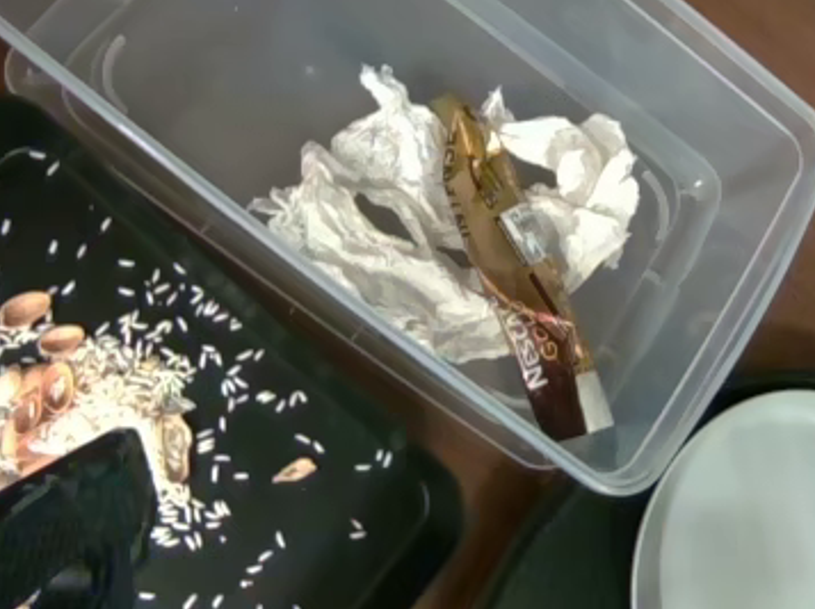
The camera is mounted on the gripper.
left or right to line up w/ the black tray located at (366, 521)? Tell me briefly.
From what I can see, left.

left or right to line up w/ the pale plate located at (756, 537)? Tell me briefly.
From what I can see, right.

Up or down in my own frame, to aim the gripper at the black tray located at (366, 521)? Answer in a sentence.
Move the gripper down.

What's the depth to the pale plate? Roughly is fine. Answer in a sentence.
It's roughly 37 cm from the lens.

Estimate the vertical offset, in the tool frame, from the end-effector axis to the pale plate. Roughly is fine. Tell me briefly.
Around 24 cm down, I think.

